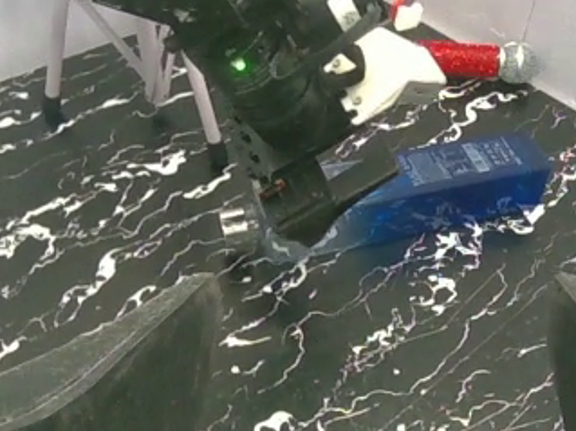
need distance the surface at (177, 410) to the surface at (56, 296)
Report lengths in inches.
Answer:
20.7 in
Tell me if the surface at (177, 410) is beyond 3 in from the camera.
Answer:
Yes
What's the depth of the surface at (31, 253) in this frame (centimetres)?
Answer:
65.7 cm
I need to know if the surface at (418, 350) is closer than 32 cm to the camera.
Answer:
No
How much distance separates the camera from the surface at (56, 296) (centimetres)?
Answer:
62.2 cm
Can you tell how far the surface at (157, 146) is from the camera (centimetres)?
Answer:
75.7 cm
